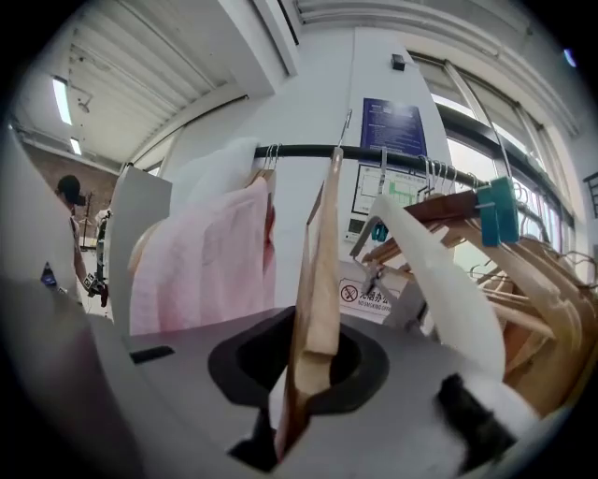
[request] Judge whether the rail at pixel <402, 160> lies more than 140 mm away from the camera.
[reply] yes
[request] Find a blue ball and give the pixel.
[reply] I can't see the blue ball here.
